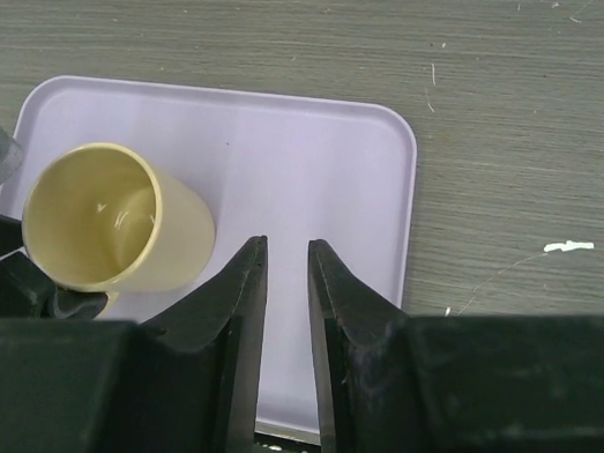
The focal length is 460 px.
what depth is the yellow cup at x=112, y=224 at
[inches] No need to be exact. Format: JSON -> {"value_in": 13}
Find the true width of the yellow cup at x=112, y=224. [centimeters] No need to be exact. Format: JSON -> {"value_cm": 8}
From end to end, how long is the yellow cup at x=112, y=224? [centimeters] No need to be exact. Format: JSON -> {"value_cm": 12}
